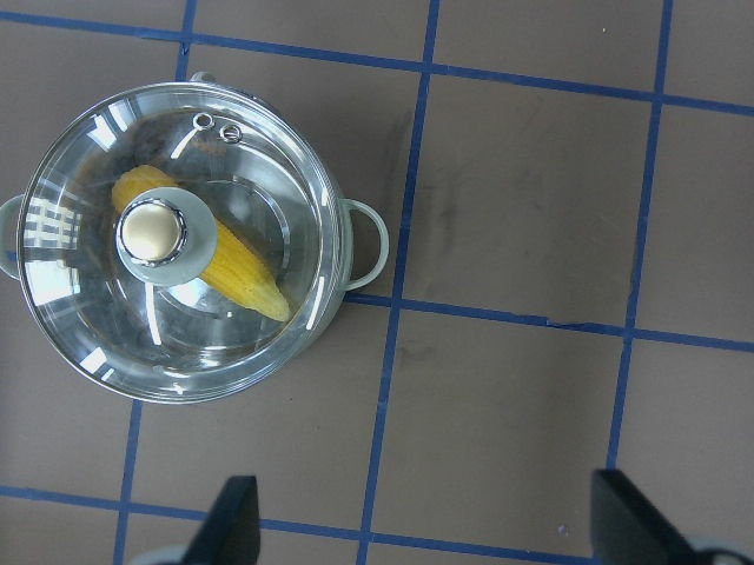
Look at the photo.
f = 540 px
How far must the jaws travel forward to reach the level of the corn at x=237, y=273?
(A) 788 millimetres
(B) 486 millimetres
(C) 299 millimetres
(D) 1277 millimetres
(C)
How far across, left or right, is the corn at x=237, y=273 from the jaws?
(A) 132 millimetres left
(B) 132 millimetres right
(A)
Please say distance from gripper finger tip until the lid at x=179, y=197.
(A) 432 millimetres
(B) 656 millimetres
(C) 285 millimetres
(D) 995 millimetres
(C)
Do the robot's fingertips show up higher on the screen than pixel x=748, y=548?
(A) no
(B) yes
(B)
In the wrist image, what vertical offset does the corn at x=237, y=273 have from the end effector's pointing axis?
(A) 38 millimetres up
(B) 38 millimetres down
(A)
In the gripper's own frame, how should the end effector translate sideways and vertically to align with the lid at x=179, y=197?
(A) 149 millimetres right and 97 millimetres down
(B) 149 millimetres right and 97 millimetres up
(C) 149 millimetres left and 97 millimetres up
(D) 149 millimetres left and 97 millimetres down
(C)
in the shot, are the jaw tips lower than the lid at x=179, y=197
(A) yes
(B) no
(A)
